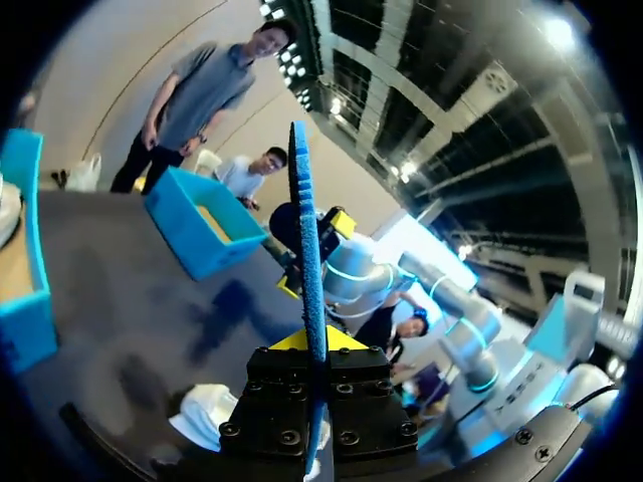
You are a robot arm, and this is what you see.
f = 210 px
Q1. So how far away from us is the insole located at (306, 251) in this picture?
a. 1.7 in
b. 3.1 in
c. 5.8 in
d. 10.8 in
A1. b

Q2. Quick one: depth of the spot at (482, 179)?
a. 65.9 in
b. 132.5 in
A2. b

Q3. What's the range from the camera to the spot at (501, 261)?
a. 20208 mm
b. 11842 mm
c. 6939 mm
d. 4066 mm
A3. d

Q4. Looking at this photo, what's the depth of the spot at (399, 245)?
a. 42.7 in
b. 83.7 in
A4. b

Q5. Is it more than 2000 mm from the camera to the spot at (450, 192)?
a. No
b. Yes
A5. b

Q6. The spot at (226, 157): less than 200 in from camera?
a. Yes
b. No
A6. a

